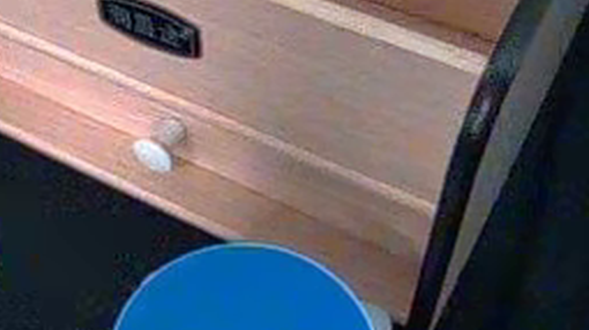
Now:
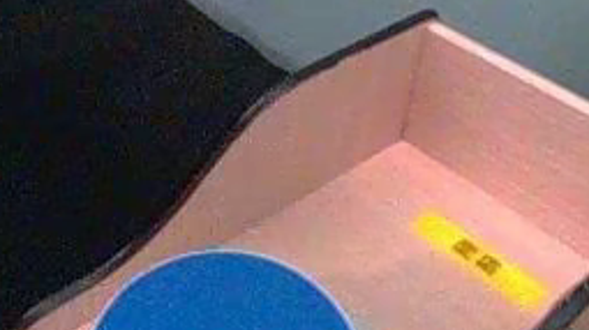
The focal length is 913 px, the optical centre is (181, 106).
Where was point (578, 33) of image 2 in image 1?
out of view
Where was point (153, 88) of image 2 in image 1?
out of view
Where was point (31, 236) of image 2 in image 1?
out of view
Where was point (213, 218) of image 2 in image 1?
out of view
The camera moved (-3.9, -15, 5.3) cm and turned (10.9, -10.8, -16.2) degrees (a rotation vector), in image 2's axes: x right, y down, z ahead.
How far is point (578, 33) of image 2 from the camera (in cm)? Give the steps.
Match in image 1: out of view, so can't triangulate
Estimated depth ≈ 37.9 cm
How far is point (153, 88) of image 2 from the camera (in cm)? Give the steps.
Match in image 1: out of view, so can't triangulate
Estimated depth ≈ 52.7 cm
